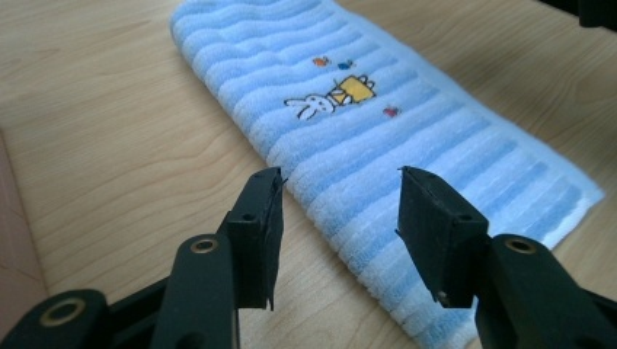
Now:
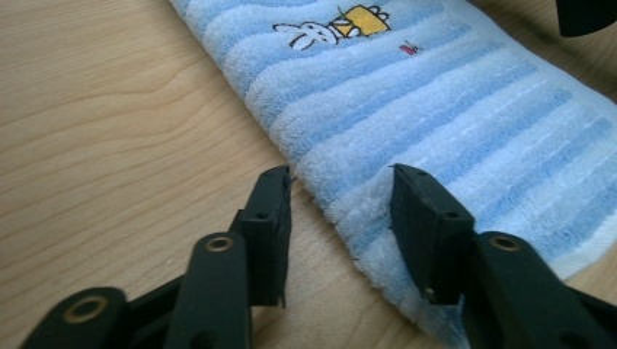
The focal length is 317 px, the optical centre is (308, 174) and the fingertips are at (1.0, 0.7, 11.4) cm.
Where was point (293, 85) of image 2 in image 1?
[301, 148]
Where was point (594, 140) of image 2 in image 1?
[533, 180]
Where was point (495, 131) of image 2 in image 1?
[457, 177]
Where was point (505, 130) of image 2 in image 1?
[465, 175]
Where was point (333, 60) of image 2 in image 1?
[332, 125]
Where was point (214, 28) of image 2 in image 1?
[240, 107]
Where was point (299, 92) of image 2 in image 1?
[306, 153]
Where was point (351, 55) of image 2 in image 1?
[345, 121]
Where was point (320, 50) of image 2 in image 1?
[321, 118]
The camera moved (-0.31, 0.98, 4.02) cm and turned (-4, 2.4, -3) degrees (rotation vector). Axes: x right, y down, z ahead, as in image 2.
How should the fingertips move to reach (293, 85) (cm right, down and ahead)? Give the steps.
Same point in image 1: (301, 148)
Lens distortion: small
Corrected for the turn = (301, 148) rotated by (4, -2.4, 3) degrees = (290, 125)
Disparity in y = 125 - 85 = 40 px
Pixels from centre = 125 - 174 = -49 px
Depth = (focal length * move down - pixels from centre * move ahead) / disparity = (317 * 0.98 - (-49) * 4.02) / 40 = (310.66 - (-196.98)) / 40 = 507.64 / 40 = 12.7 cm
Right of the camera = (x - centre x) * depth / focal length = (293 - 308) * 12.7 / 317 = -0.6 cm
Down from the camera = (y - centre y) * depth / focal length = (85 - 174) * 12.7 / 317 = -3.6 cm
Offset = (right, down, depth) - fingertips = (-0.6, -3.6, 12.7) - (1.0, 0.7, 11.4) = (-1.6, -4.3, 1.3) cm
Would closing now pinch that exact spot? no
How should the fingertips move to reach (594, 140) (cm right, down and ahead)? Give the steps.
Same point in image 1: (533, 180)
Lens distortion: small
Corrected for the turn = (533, 180) rotated by (4, -2.4, 3) degrees = (514, 169)
Disparity in x = 514 - 594 = -80 px
Pixels from centre = 514 - 308 = 206 px
Depth = (focal length * move right - pixels from centre * move ahead) / disparity = (317 * (-0.31) - 206 * 4.02) / (-80) = (-98.27 - 828.12) / (-80) = -926.39 / (-80) = 11.6 cm
Right of the camera = (x - centre x) * depth / focal length = (594 - 308) * 11.6 / 317 = 10.5 cm
Down from the camera = (y - centre y) * depth / focal length = (140 - 174) * 11.6 / 317 = -1.2 cm
Offset = (right, down, depth) - fingertips = (10.5, -1.2, 11.6) - (1.0, 0.7, 11.4) = (9.5, -1.9, 0.2) cm
Would closing now pinch that exact spot? no
